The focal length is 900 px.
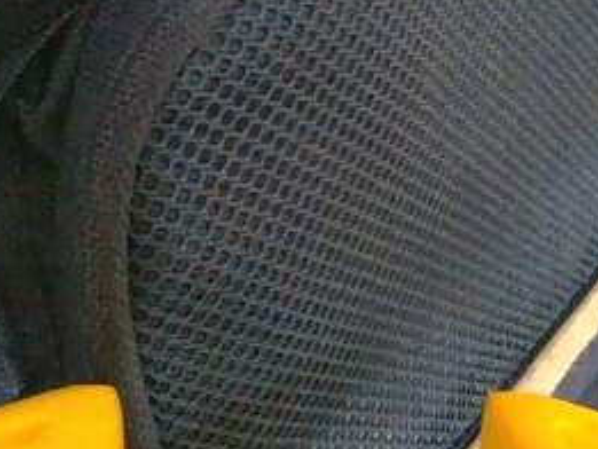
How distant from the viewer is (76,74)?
3.72 inches

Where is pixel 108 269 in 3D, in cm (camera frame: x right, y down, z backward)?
(-2.0, 0.5, -9.3)

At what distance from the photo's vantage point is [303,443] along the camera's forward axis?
11.7 cm

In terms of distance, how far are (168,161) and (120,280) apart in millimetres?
13

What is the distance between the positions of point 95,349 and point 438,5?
0.06 m

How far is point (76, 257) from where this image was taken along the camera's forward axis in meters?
0.09

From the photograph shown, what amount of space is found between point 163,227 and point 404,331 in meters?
0.04

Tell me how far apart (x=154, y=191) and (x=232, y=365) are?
2.5 cm

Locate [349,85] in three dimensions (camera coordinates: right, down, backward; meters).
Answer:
(0.006, -0.016, -0.105)

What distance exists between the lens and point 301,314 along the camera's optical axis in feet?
0.36

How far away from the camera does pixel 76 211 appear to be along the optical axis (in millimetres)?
92

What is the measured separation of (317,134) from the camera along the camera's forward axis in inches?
4.09

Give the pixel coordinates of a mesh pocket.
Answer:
(436, 138)

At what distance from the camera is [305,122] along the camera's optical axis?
10.2cm

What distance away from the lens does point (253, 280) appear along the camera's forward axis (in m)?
0.10
